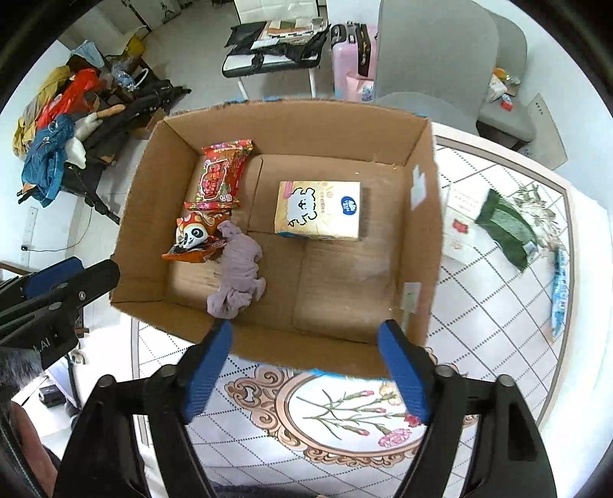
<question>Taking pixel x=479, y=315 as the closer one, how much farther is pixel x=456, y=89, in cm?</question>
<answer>23.9 cm</answer>
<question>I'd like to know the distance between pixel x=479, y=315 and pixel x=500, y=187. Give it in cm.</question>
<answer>20.6 cm</answer>
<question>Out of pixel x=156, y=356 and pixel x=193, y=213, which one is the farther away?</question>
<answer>Pixel x=156, y=356</answer>
